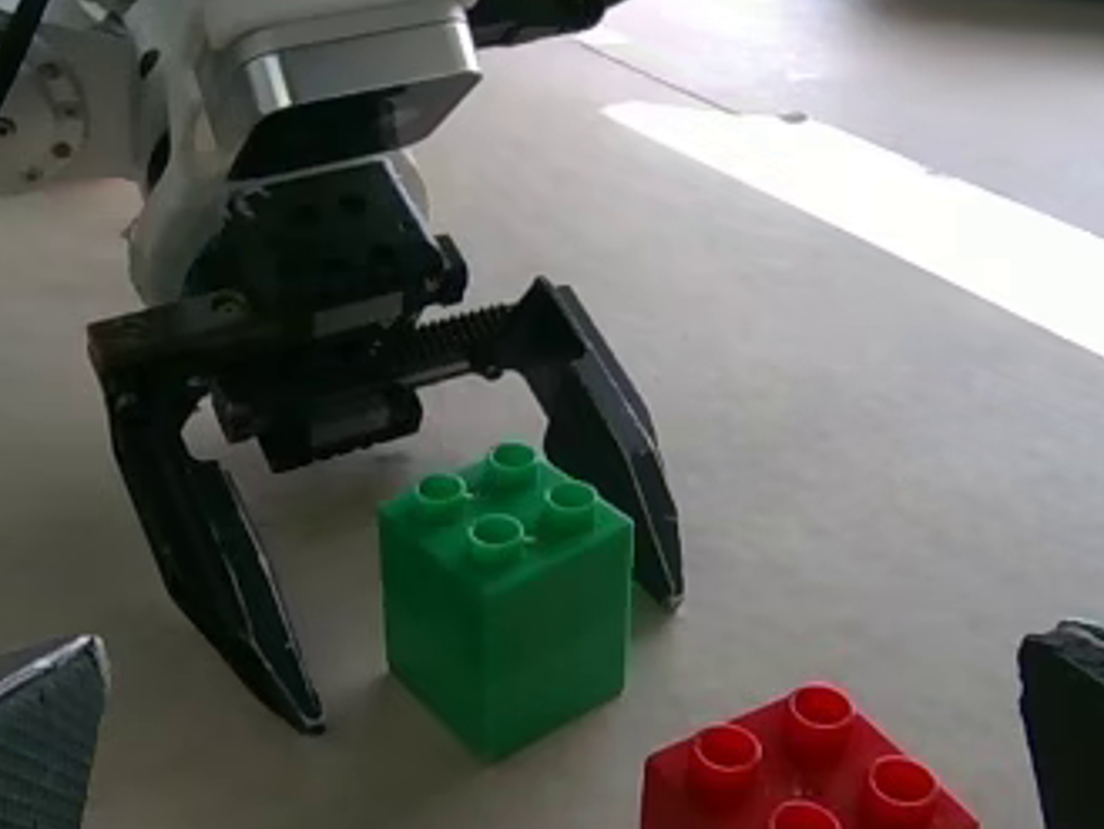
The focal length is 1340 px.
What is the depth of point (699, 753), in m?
0.17
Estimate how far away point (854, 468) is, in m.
0.29
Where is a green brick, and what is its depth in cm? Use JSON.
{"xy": [508, 558], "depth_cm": 20.8}
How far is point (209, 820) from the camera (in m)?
0.22
